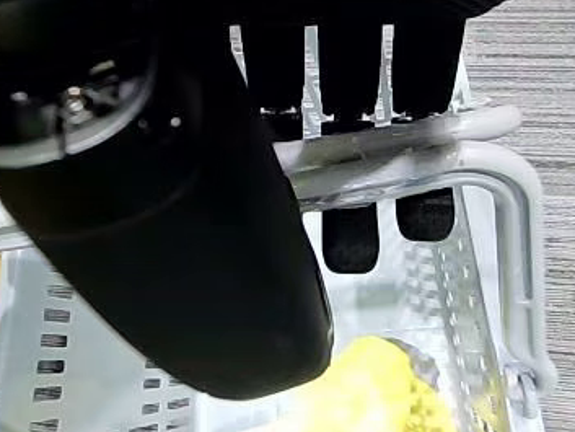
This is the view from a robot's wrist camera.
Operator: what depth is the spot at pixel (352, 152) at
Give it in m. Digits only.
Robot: 0.105
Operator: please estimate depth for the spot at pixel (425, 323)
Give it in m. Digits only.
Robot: 0.364
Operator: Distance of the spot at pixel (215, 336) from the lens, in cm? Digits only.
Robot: 7.6
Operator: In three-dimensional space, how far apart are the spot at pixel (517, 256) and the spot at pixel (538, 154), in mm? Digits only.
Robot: 636
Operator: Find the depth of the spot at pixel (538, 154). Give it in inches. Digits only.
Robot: 27.1
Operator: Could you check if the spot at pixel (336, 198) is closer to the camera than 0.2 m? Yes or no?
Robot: Yes.
